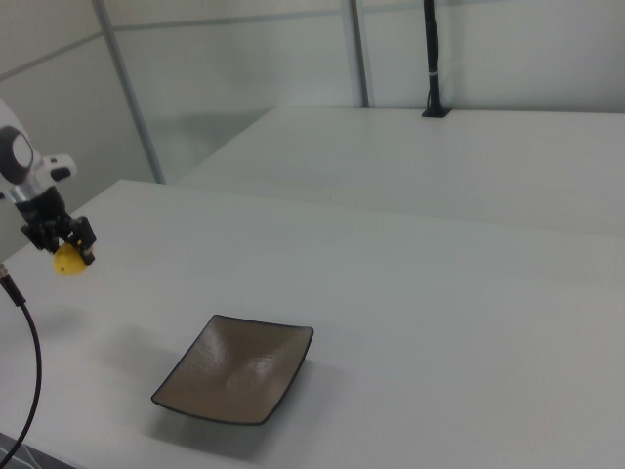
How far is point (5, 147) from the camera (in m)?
0.913
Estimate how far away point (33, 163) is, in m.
1.026
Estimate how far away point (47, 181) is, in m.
1.044
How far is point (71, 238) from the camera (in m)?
1.117
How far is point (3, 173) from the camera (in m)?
0.910
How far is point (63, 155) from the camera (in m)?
1.086
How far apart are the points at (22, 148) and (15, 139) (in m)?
0.023
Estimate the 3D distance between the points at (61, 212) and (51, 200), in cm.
2.9
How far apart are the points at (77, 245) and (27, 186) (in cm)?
15.1
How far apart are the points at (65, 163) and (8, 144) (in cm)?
14.2
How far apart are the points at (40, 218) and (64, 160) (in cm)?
11.3
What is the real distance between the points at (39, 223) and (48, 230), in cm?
4.6
